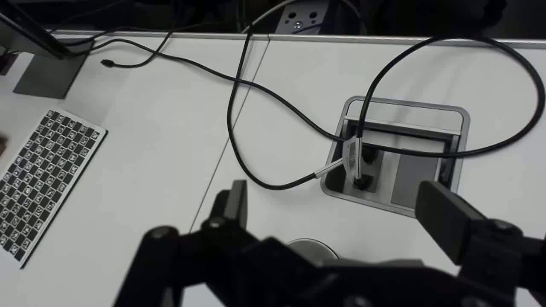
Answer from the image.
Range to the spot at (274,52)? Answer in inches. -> About 21.6 inches
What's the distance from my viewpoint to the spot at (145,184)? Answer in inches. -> About 21.4 inches
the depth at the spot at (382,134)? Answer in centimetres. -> About 43.1 centimetres
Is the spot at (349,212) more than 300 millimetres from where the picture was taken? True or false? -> True
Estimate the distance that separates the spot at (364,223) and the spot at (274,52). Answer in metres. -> About 0.328 metres
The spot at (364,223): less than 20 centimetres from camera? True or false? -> False
